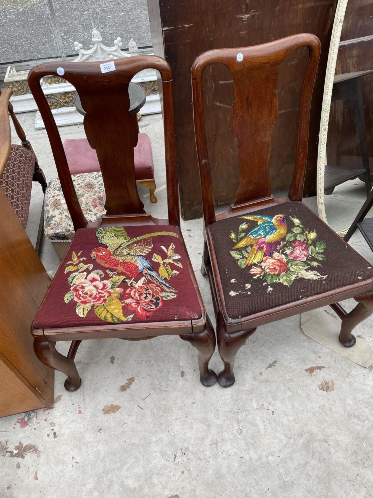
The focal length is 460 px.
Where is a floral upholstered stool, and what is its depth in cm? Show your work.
Location: (88, 188)
Opposite edges: (44, 226), (148, 137)
Apparent size = √((148 - 44)² + (226 - 137)²) = 137 px
Real size ≈ 52.6 cm
Depth = focal length × real size / apparent size = 460 × 52.6 / 137 = 176.6 cm
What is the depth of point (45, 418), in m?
1.326
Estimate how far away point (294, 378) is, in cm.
136.9
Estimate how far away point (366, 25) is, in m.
1.553
